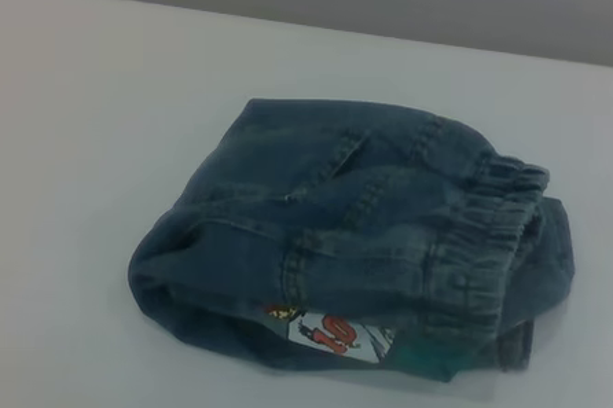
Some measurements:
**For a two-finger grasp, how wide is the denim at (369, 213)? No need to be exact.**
approximately 27 cm

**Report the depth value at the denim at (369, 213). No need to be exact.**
approximately 51 cm

